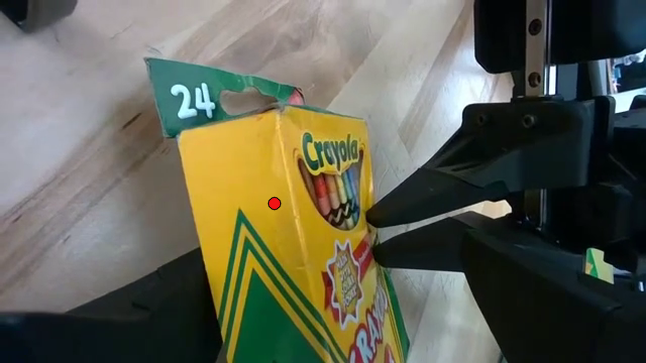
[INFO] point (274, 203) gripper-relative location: 2cm to the left, then 3cm up, then 3cm back.
